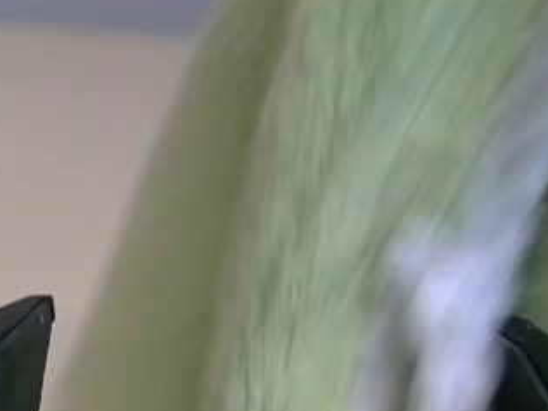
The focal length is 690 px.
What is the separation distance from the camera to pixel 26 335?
0.10m

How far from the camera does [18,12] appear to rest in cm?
130.5

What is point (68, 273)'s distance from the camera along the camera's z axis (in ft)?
1.34

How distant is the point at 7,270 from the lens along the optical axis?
1.299 feet

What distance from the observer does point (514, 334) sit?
0.354ft

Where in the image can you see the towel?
[355, 177]
